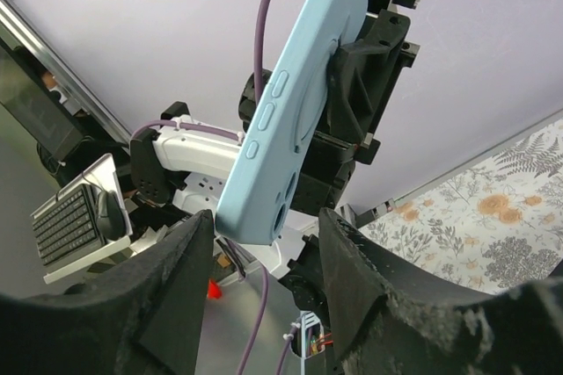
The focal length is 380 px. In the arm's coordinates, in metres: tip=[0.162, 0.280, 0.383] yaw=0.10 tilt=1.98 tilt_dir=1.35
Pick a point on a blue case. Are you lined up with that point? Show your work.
Blue case: pixel (262, 181)
Where the gripper would land if lowered vertically: (265, 215)
Error right in the image ≈ 0.007 m
Error up in the image ≈ 0.003 m
Image right, in the arm's axes = (cos(yaw), sin(yaw)) = (cos(0.10), sin(0.10)) = (0.995, 0.100)
Image up, in the arm's axes = (-sin(yaw), cos(yaw)) = (-0.100, 0.995)
Move = error right × image right + error up × image up = 0.007 × (0.995, 0.100) + 0.003 × (-0.100, 0.995) = (0.007, 0.004) m
New position = tip + move = (0.162, 0.280) + (0.007, 0.004) = (0.169, 0.284) m
Distance to move = √(0.007² + 0.004²) = 0.008 m
Lined up (within 0.02 m)? 0.008 < 0.02, so yes
